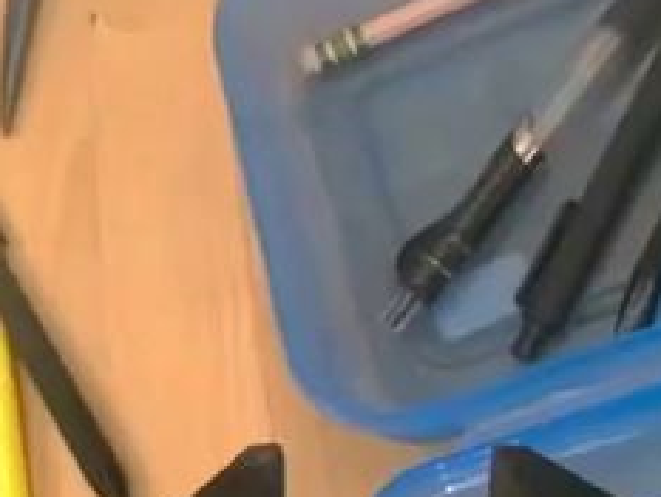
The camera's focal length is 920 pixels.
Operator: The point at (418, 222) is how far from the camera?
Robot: 0.249 m
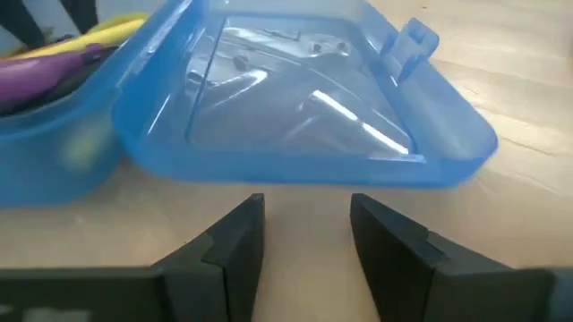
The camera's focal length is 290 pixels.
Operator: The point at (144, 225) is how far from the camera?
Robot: 0.121 m
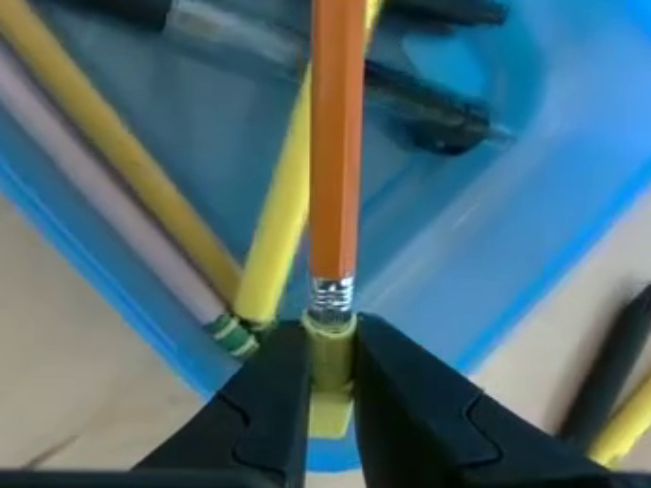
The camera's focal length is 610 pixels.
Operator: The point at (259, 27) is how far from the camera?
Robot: 0.134 m
